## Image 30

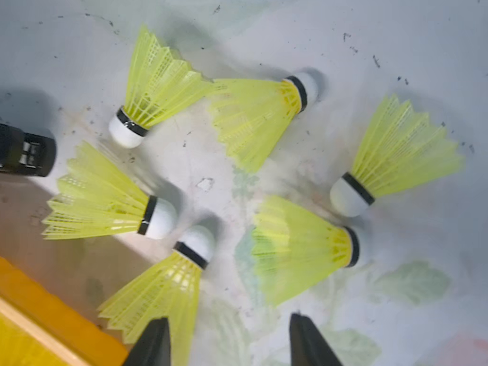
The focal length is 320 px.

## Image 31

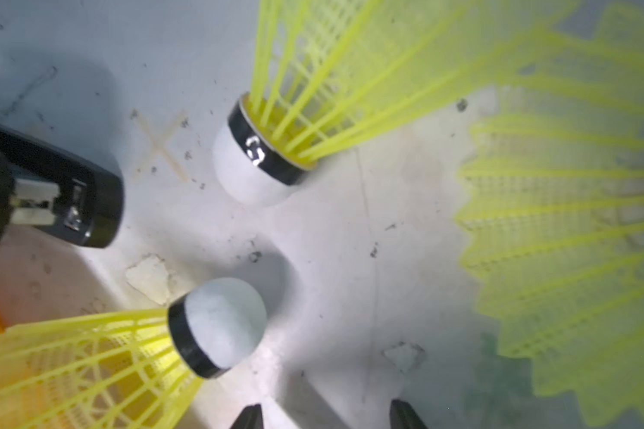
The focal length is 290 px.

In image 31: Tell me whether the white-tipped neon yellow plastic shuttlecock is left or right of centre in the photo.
right
